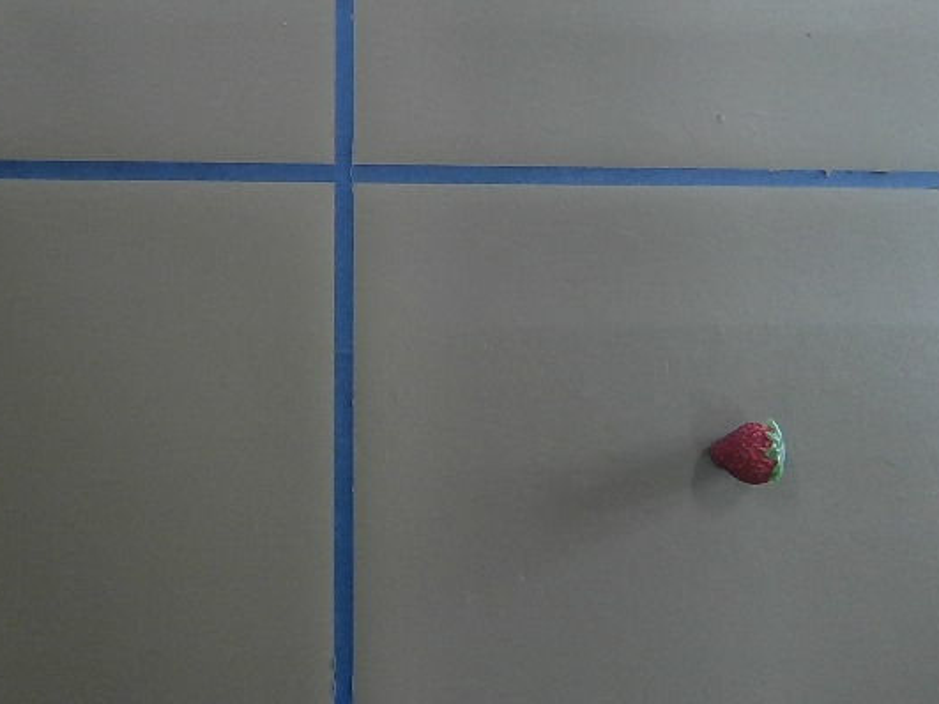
**Give your best guess for how wide the strawberry is. Use a full sentence.**
In reality, the strawberry is 0.034 metres wide.

**How far is the strawberry from me, looking through this camera? Use a full sentence.**
Along the camera's viewing axis, the strawberry is 0.417 metres out.

